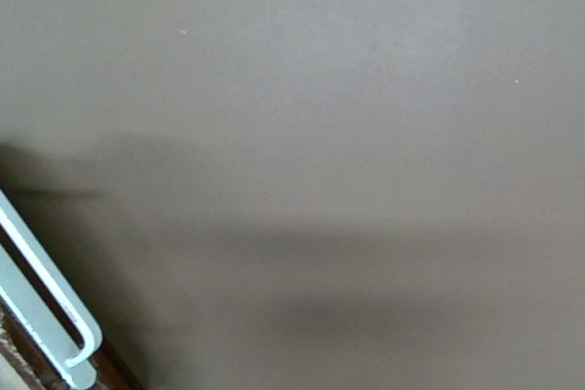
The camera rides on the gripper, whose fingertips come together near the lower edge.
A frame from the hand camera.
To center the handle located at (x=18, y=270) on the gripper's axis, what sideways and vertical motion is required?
26.2 cm to the left, 3.2 cm down

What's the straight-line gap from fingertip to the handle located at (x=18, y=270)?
~36.3 cm

